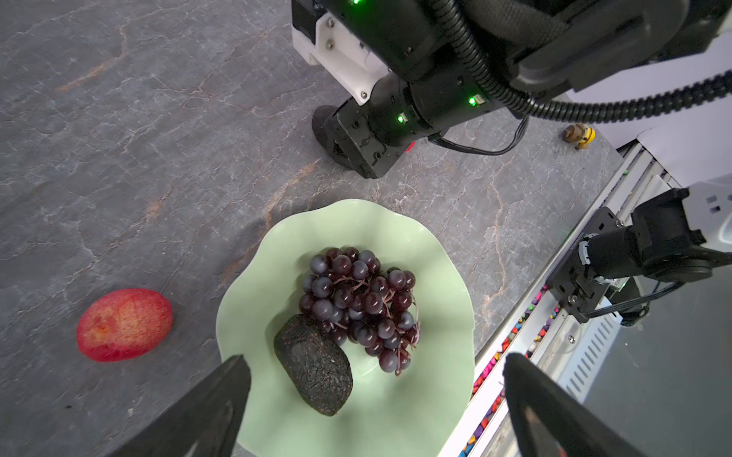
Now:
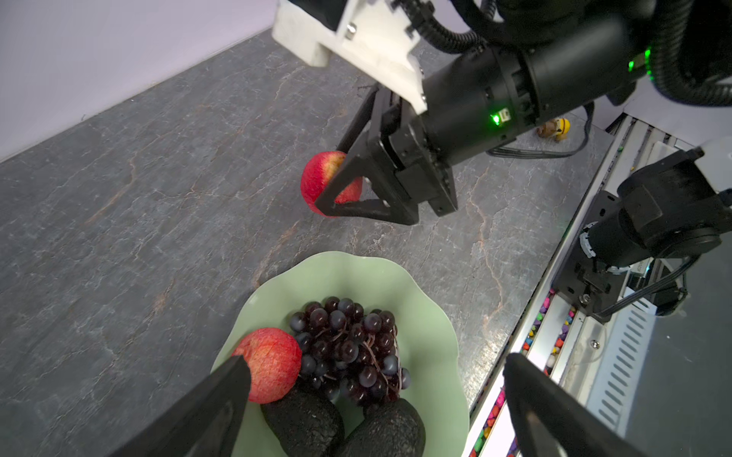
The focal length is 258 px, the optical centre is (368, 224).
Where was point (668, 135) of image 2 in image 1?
[665, 171]
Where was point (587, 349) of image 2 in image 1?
[564, 342]
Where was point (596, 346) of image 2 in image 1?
[572, 341]
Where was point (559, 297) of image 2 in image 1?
[550, 293]
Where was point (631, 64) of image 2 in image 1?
moved
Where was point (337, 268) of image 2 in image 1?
[367, 219]
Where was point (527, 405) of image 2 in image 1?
on the gripper
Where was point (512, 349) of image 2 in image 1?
[503, 330]
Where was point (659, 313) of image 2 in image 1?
[623, 323]
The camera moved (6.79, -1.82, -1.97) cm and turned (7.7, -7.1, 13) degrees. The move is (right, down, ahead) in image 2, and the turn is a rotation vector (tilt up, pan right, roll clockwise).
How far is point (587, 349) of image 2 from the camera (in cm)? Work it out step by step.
In image 1: (564, 342)
Lens distortion: small, but non-square pixels can throw off triangulation
Depth ≈ 30.5 cm
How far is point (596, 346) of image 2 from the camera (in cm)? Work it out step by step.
In image 1: (572, 341)
Lens distortion: small, but non-square pixels can throw off triangulation
Depth ≈ 30.5 cm
